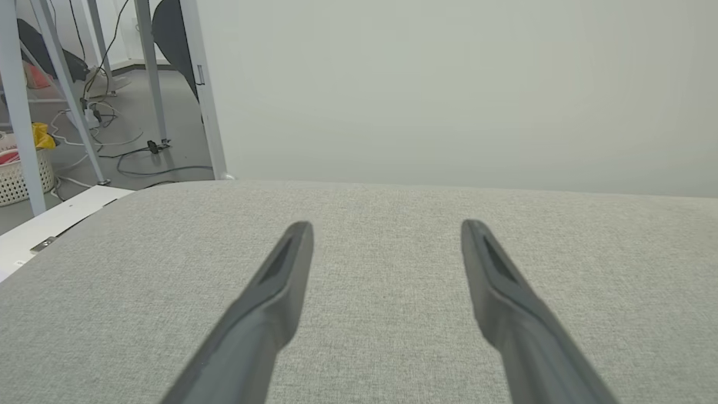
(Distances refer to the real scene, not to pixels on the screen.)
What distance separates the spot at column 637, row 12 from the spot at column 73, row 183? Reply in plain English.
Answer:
Measured in 3D, the distance from the spot at column 637, row 12 to the spot at column 73, row 183 is 1.612 metres.
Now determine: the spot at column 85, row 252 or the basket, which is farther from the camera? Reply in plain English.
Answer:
Between the spot at column 85, row 252 and the basket, the object deeper in the scene is the basket.
